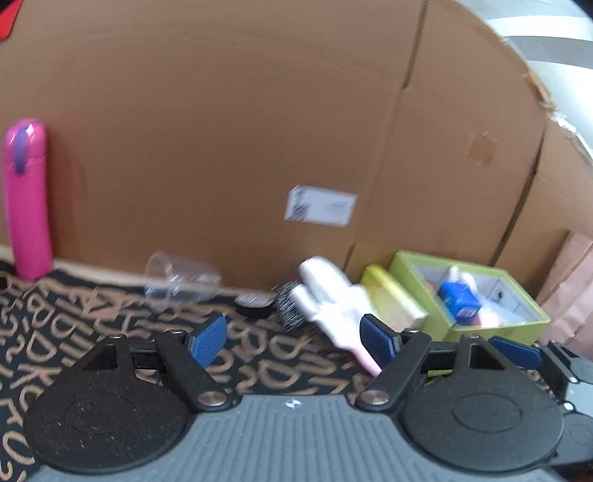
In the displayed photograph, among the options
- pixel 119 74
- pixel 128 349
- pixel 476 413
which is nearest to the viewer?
pixel 476 413

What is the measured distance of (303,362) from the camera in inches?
10.98

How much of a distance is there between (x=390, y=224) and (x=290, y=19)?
0.943ft

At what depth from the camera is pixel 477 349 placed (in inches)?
3.12

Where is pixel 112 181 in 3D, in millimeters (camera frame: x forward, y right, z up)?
(266, -231, 87)

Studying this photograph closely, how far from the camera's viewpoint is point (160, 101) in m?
0.235

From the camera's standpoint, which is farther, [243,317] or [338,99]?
[243,317]

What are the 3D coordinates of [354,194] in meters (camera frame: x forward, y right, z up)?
(0.325, 0.065, 0.071)

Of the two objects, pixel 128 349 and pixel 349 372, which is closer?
pixel 128 349

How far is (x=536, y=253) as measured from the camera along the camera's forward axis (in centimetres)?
44.6

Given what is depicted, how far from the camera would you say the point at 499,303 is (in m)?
0.427

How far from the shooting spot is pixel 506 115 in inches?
11.38

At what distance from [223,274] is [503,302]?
1.656 feet

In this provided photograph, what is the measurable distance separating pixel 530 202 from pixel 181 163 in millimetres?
578

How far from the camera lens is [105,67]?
0.645 feet

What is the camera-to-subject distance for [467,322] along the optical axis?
0.325m

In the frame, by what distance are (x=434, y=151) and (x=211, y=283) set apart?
0.332 meters

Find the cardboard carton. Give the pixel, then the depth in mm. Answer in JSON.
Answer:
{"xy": [222, 130], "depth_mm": 265}
